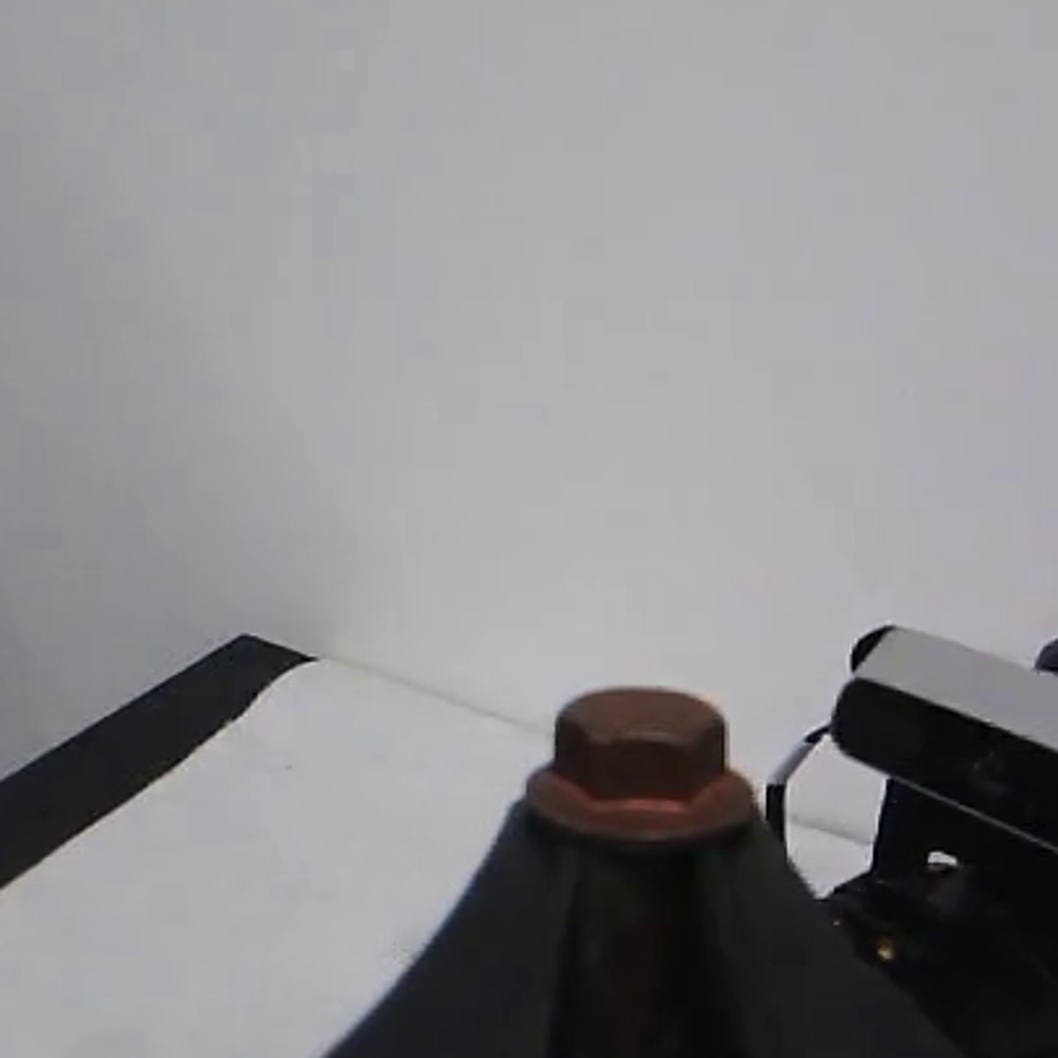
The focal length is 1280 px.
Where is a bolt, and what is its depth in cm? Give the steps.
Position in the image: (642, 762)
Opposite edges: (553, 742), (725, 742)
Apparent span = 725 - 553 = 172 px
True span: about 1.5 cm
Distance = focal length * true span / apparent span = 1280 * 1.5 / 172 = 11.2 cm
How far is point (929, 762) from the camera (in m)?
0.249
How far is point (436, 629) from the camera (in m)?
0.800
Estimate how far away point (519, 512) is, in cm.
74.6
